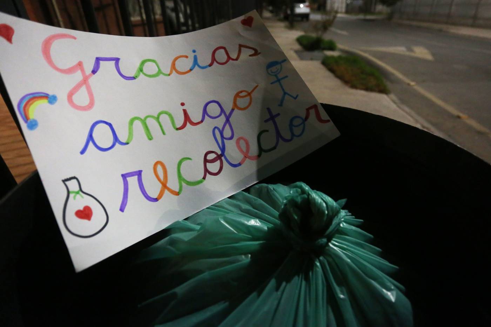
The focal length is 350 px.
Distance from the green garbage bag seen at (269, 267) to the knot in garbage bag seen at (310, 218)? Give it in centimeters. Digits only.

7.9

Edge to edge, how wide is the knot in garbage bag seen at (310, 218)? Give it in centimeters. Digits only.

7.8

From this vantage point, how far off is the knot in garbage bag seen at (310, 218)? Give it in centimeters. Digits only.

40.4

